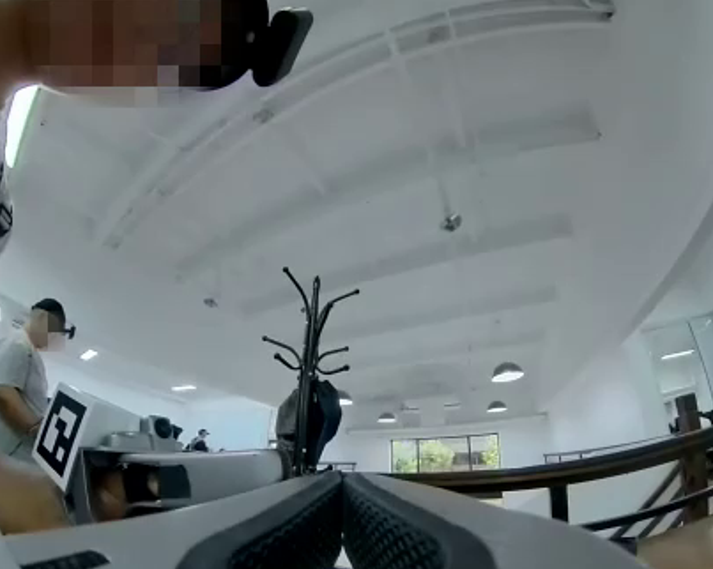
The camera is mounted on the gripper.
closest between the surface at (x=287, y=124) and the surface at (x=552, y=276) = the surface at (x=287, y=124)
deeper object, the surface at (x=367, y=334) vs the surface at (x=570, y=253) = the surface at (x=367, y=334)
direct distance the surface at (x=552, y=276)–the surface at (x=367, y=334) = 11.9ft
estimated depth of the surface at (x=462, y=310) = 16.0ft
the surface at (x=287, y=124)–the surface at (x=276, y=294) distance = 8.9ft
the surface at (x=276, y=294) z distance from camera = 14.8ft
